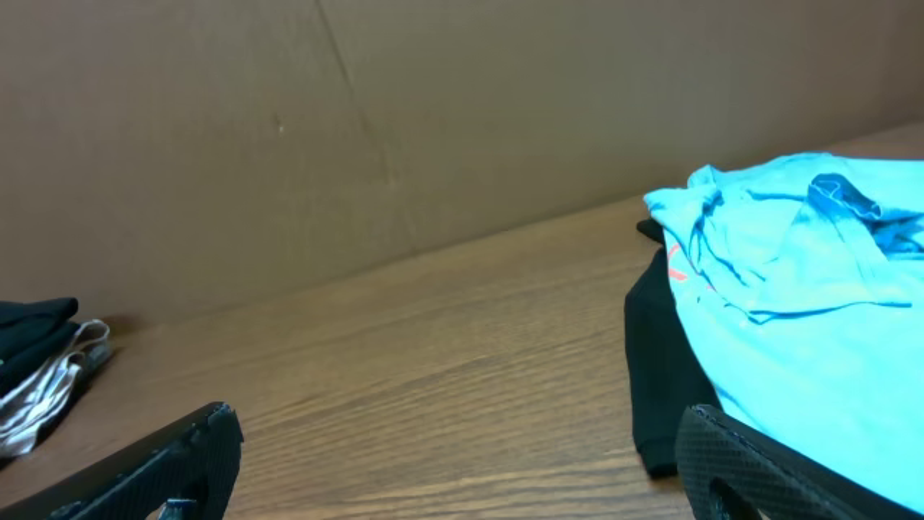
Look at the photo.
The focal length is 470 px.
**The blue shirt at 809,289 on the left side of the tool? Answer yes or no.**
No

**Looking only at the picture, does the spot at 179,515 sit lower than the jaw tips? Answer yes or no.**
Yes

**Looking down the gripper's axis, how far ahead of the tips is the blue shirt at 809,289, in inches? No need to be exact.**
9 in

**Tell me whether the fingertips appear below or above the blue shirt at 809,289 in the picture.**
Below

